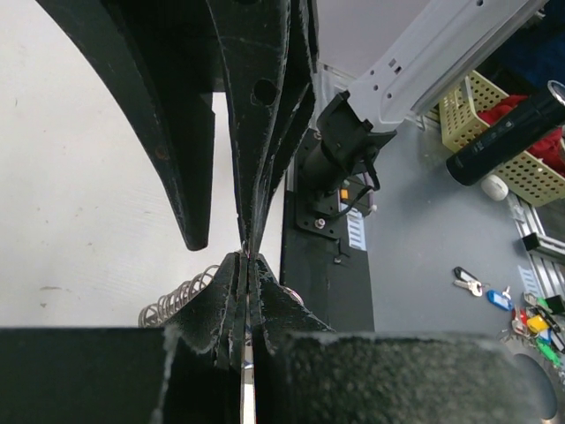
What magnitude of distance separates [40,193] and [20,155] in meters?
0.052

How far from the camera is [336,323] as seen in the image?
463mm

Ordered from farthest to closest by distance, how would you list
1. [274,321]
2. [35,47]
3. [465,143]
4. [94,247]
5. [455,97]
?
1. [455,97]
2. [465,143]
3. [35,47]
4. [94,247]
5. [274,321]

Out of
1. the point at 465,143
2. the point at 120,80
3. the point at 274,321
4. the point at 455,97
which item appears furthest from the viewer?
the point at 455,97

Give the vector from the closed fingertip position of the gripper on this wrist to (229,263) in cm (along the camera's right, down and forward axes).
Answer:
(-0.4, -0.2, -2.3)

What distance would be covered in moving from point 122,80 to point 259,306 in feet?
0.297

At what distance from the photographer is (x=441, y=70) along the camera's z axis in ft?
1.331

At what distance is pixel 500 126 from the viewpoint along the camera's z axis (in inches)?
26.94

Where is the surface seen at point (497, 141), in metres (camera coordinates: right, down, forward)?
(0.372, -0.122, 0.692)

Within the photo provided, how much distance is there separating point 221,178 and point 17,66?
0.283 metres

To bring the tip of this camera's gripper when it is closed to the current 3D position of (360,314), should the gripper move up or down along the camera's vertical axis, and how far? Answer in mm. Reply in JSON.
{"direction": "down", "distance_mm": 108}

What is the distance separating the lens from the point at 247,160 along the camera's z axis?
5.59 inches

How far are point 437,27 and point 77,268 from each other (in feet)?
1.406

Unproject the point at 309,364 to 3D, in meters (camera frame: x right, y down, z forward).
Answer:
(0.002, 0.013, 0.032)

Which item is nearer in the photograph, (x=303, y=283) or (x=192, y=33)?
(x=192, y=33)

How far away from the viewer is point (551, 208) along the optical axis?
304.0 cm

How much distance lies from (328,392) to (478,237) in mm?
746

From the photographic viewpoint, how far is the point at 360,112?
458mm

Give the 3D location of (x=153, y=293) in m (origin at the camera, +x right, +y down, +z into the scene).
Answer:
(-0.132, 0.083, 0.380)

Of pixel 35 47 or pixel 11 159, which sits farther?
pixel 35 47

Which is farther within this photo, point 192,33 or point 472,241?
point 472,241

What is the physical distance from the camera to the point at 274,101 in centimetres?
12.7

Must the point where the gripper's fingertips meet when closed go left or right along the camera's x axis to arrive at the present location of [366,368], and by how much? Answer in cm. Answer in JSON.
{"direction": "right", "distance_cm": 2.0}

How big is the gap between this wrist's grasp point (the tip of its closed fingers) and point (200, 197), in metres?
0.044

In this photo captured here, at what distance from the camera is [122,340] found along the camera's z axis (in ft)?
0.105

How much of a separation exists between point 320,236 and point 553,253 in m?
0.524

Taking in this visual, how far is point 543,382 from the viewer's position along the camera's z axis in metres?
0.580
